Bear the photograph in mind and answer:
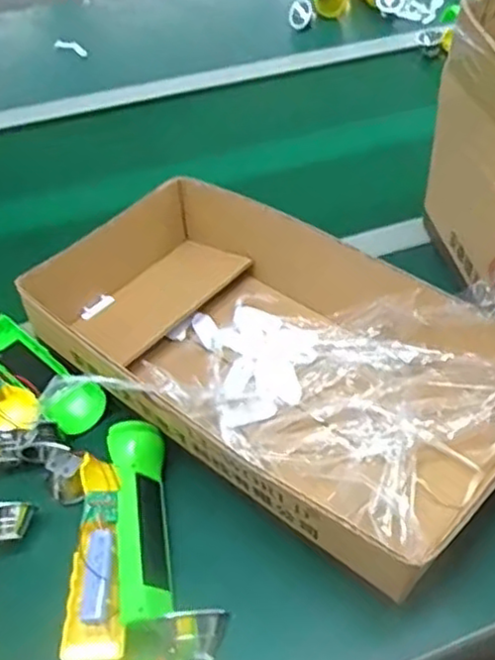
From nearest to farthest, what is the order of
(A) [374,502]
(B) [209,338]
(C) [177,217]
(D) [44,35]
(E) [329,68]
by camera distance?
(A) [374,502] → (B) [209,338] → (C) [177,217] → (E) [329,68] → (D) [44,35]

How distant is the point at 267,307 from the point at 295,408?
0.417 ft

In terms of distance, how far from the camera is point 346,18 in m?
1.34

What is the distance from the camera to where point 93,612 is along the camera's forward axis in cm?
48.3

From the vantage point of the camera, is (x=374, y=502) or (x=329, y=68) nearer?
(x=374, y=502)

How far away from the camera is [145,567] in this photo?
0.49 meters

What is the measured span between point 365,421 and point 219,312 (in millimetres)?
215

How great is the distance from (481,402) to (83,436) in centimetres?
34.7

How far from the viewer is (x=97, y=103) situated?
1.08m

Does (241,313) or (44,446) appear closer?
(44,446)

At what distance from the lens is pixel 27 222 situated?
911 millimetres

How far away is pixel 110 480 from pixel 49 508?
0.177ft

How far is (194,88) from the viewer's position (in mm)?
1093

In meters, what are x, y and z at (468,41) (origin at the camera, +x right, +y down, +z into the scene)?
(0.194, -0.252, 0.612)

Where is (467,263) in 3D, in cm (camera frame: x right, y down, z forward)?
(22.6, -6.8, 70.3)

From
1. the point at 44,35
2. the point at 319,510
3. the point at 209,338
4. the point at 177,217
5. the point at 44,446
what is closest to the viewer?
the point at 319,510

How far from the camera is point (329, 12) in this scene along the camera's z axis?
1320 millimetres

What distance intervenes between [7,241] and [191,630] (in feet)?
2.22

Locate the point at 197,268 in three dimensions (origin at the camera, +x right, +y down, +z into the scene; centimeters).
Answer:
(-5.0, -6.3, 72.8)

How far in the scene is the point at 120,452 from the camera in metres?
0.56

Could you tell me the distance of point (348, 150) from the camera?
42.63 inches

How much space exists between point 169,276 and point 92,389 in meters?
0.17

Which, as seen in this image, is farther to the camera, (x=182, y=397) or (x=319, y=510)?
(x=182, y=397)
